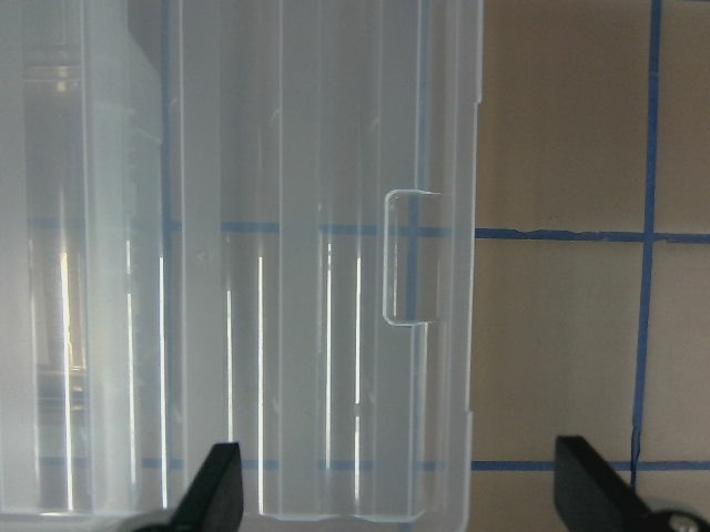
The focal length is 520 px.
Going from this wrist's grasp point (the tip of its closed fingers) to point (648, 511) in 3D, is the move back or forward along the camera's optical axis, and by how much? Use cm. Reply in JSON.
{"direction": "back", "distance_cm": 4.9}

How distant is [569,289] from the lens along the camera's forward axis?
0.52 m

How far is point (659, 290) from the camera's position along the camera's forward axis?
1.707 feet

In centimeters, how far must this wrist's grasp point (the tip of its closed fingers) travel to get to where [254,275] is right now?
36.5

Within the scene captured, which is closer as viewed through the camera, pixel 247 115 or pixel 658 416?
pixel 247 115

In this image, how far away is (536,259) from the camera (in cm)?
51.3

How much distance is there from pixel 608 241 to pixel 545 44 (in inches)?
7.95

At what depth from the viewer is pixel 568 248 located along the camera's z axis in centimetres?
51.4

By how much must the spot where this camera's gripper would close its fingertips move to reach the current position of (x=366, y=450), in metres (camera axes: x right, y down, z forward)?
(-0.002, 0.129, 0.360)

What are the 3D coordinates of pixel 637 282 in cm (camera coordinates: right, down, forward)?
(28.2, 1.6, 51.9)

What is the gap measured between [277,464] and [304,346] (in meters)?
0.12

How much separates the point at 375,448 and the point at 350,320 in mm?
133

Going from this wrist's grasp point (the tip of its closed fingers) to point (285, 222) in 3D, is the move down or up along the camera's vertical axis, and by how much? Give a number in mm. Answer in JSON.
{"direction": "up", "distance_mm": 100}

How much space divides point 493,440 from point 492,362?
81 millimetres

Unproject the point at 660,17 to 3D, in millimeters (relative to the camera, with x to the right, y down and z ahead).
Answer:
(296, -243, 500)

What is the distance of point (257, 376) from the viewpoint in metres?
0.51

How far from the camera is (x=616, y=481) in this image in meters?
0.12

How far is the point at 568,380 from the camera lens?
1.718ft

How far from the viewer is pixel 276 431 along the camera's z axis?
516 mm

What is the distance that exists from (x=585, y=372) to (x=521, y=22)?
13.86 inches

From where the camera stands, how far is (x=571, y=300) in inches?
20.38

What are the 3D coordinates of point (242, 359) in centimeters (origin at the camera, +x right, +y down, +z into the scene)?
(-11.3, 9.3, 50.9)

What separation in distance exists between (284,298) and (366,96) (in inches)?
8.31
